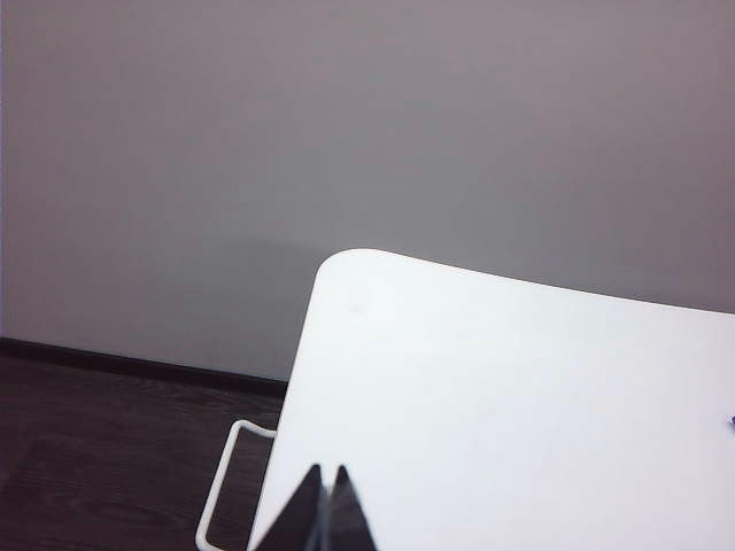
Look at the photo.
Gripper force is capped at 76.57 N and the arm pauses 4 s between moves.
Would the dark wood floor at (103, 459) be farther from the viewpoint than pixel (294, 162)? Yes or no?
yes
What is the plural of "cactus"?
The plural of "cactus" is "cacti" or "cactuses".
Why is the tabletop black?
The tabletop isn't black; it's white.
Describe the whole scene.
A white tabletop with a rounded corner stands in front of a plain grey wall. Dark wood-look flooring and a white bent tube are visible at the lower left. Dark gripper tips poke in at the bottom, and a small dark bluish object is cut off at the right edge.
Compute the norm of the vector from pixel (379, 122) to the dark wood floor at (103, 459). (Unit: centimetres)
85.5
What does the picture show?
It shows a nearly empty white tabletop against a grey wall, with a dark floor to the left and gripper tips at the bottom.
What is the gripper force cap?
76.57 N
